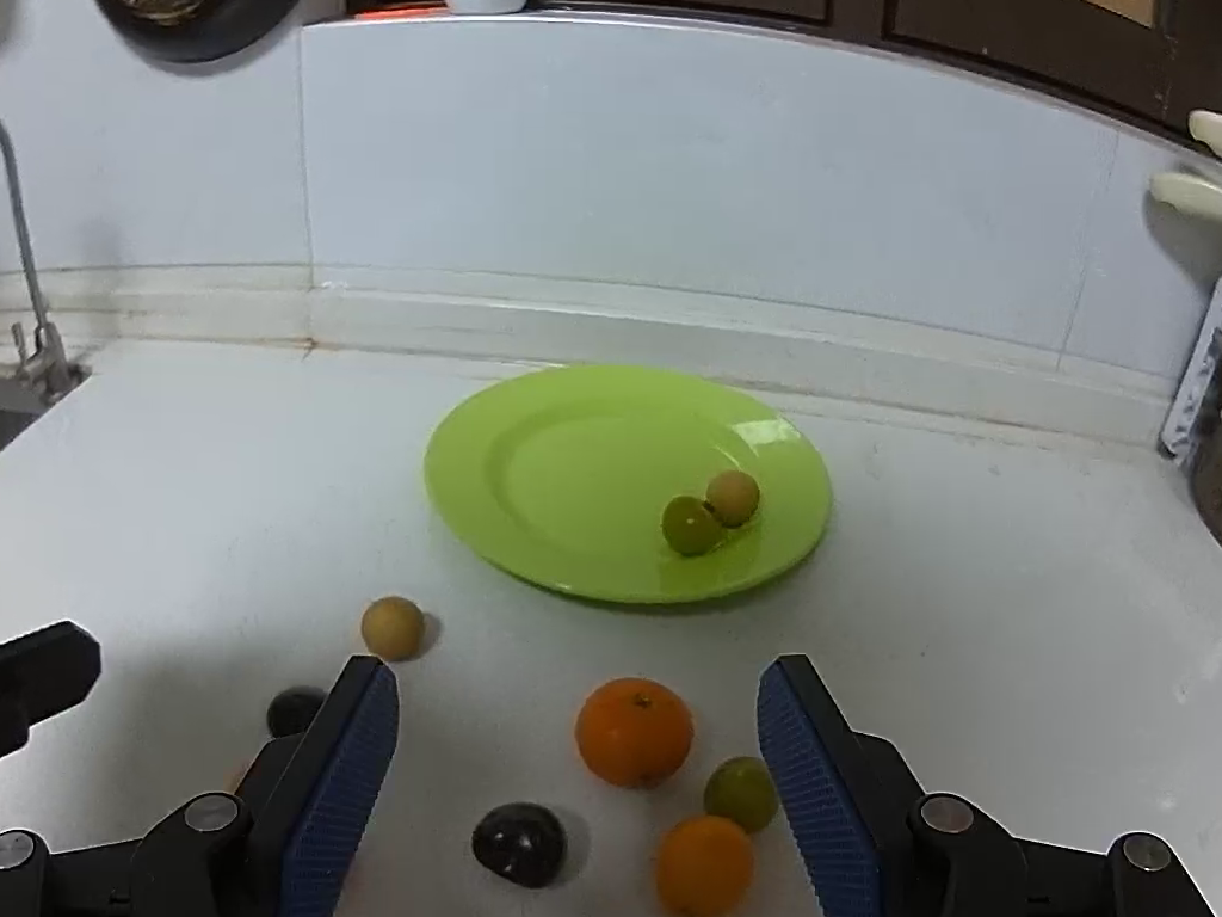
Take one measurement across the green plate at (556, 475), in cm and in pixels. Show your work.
Actual size ≈ 21.1 cm
Opposite edges: (425, 474), (829, 496)
Size in pixels = sqrt((829 - 425)^2 + (496 - 474)^2) = 405 px
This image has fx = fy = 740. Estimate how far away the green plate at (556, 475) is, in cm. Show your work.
Distance from the camera = focal length * actual size / size in pixels = 740 * 21.1 / 405 = 38.6 cm
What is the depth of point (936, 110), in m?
0.40
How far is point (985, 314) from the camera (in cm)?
46.8
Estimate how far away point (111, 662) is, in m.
0.27
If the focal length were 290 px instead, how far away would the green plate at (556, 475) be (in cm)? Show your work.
Distance from the camera = focal length * actual size / size in pixels = 290 * 21.1 / 405 = 15.1 cm
